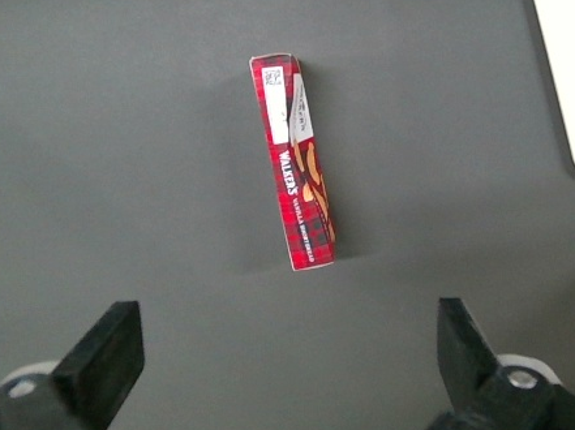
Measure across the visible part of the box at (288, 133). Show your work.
True span: about 21.5 cm
Edge pixels: (272, 53), (316, 266)
Span in the image = sqrt((316 - 272)^2 + (266 - 53)^2) = 217 px
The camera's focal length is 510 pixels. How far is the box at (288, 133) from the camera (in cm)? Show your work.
Depth = focal length * true span / span in the image = 510 * 21.5 / 217 = 50.5 cm
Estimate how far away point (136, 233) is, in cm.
60.5
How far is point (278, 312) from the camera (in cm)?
60.7
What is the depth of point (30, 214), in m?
0.61
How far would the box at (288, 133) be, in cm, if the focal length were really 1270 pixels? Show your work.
Depth = focal length * true span / span in the image = 1270 * 21.5 / 217 = 125.8 cm
